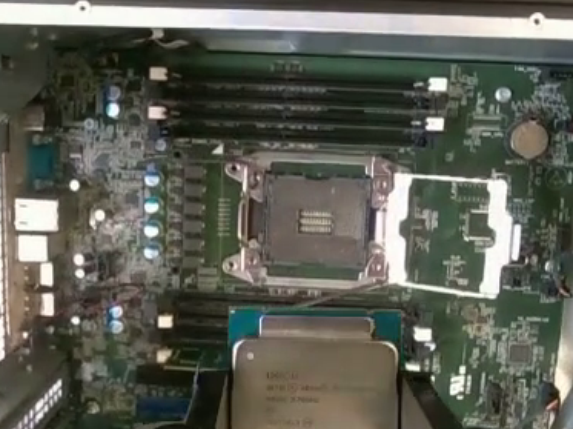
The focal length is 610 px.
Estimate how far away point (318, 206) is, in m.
0.34
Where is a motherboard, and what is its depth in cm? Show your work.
Pixel: (229, 180)
Opposite edges: (67, 245), (564, 250)
Apparent span = sqrt((564 - 67)**2 + (250 - 245)**2) = 497 px
Real span ~ 28.3 cm
Distance = focal length * real span / apparent span = 610 * 28.3 / 497 = 34.7 cm
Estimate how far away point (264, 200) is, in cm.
34.2
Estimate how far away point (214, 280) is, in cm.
35.1
